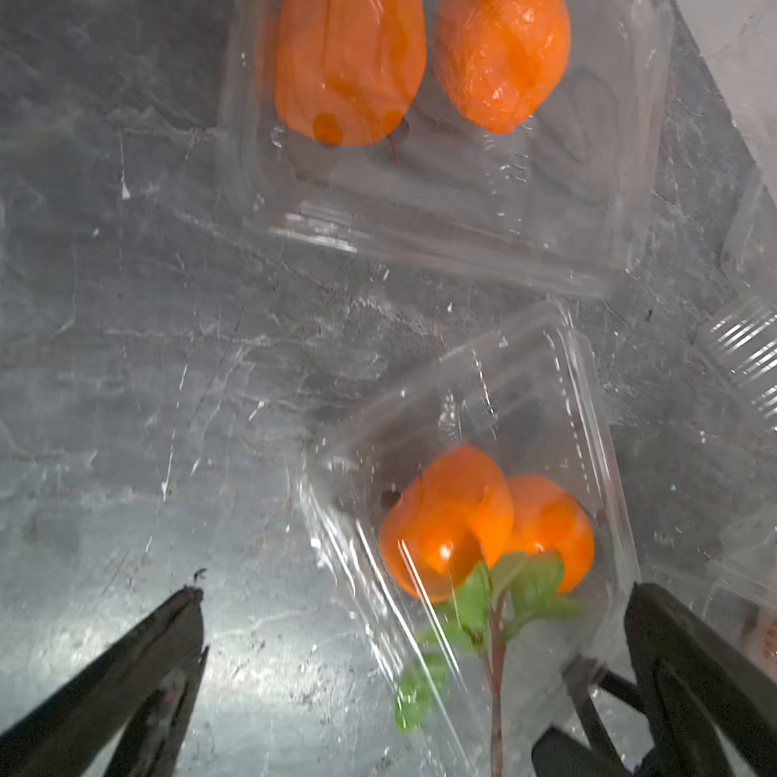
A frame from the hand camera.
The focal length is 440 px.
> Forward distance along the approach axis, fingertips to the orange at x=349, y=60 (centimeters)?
About 10 centimeters
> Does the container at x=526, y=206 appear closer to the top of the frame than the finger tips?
Yes
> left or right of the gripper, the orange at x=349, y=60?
Left
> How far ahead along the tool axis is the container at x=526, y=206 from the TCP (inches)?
About 8 inches
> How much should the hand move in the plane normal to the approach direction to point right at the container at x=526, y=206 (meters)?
Right: 0.06 meters, up: 0.06 meters
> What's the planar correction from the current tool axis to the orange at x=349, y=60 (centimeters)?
Left: 2 centimeters, up: 11 centimeters
